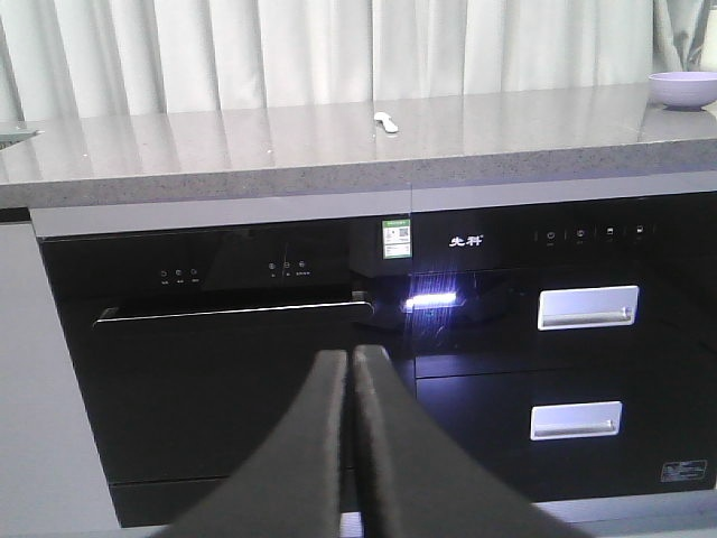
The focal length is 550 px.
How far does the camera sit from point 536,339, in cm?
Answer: The camera is 97.6cm from point 536,339.
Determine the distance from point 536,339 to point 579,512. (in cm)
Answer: Somewhere around 44.0cm.
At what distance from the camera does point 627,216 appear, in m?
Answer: About 0.892m from the camera.
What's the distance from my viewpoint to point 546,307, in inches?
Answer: 37.5in or so.
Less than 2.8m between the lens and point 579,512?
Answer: yes
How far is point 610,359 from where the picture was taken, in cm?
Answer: 99.5cm, roughly.
